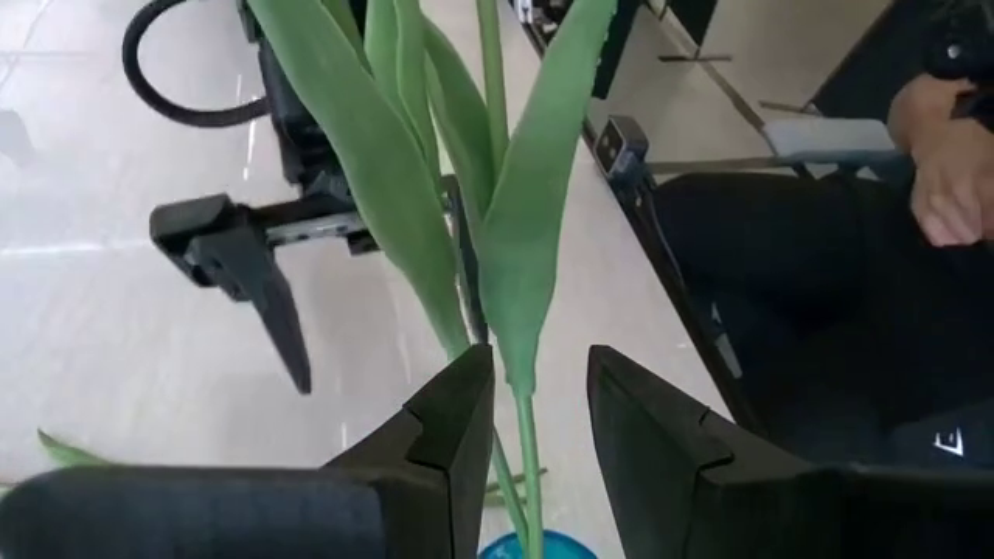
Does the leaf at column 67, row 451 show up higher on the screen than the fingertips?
No
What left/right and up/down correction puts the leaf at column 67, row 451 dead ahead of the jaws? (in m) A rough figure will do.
Left: 0.25 metres and down: 0.13 metres
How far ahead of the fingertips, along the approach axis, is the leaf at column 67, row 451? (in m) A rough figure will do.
0.13 metres
